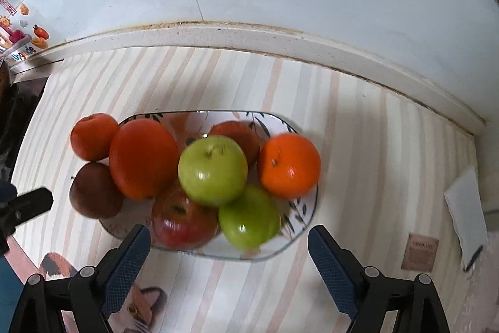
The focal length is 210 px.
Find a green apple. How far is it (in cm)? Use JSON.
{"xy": [213, 167], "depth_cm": 14.8}
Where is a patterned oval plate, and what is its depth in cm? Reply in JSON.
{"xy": [188, 126], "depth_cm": 25.0}
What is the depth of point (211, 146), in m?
0.150
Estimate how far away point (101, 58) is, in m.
0.345
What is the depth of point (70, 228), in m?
0.261
